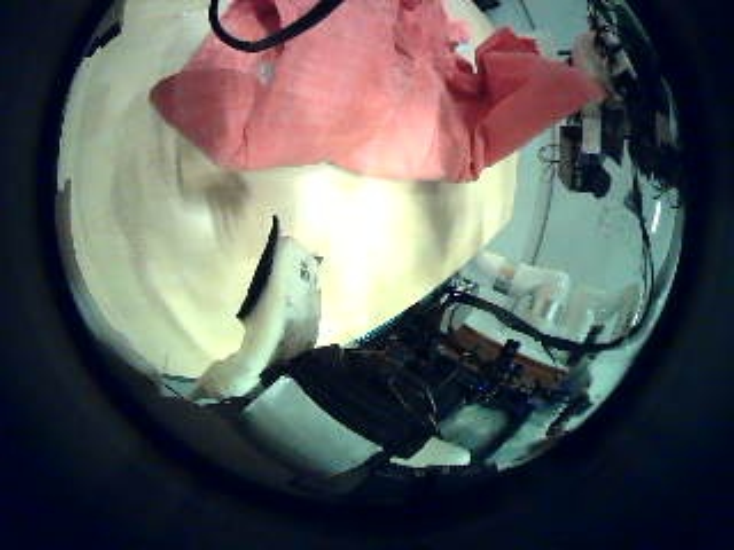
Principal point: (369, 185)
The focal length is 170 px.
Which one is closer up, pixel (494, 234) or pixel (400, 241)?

Between pixel (400, 241) and pixel (494, 234), the nearer to the camera turns out to be pixel (400, 241).

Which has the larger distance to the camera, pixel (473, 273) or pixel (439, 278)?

Depth comparison of pixel (473, 273) and pixel (439, 278): the farther is pixel (473, 273).

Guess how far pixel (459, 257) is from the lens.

The camera depth at pixel (459, 257) is 34.6cm.

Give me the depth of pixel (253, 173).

In camera coordinates, pixel (253, 173) has a depth of 12.1cm.

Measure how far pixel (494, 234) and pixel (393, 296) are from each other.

Taking depth into account, pixel (494, 234) and pixel (393, 296) are 44.9cm apart.

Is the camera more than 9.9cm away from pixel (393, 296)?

yes

